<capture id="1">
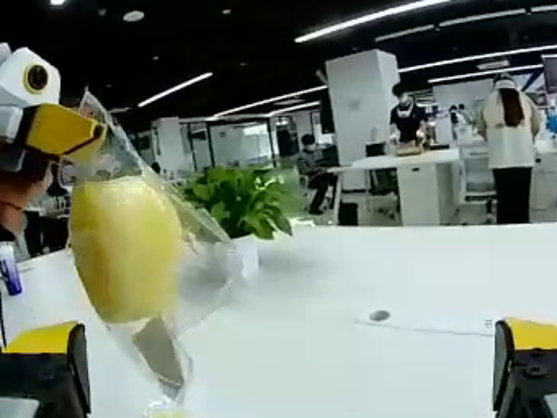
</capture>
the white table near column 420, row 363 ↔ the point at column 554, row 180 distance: 2.90 m.
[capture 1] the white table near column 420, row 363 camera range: 0.46 m.
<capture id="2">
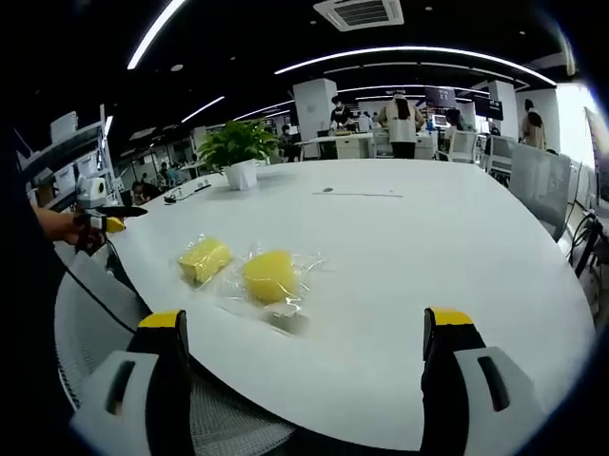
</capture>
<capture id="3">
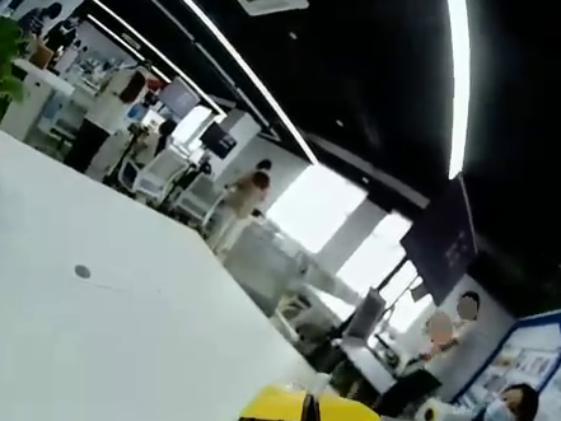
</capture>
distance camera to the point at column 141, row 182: 2.45 m.
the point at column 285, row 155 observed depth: 6.60 m.
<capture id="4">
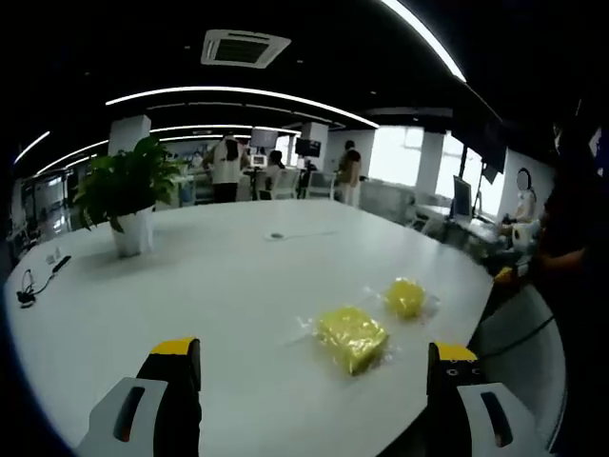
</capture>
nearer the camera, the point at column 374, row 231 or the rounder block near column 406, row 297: The rounder block near column 406, row 297.
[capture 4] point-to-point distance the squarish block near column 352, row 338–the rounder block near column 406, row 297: 0.17 m.
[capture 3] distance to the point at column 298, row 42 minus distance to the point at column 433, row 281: 2.05 m.
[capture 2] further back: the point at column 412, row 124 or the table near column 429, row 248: The point at column 412, row 124.
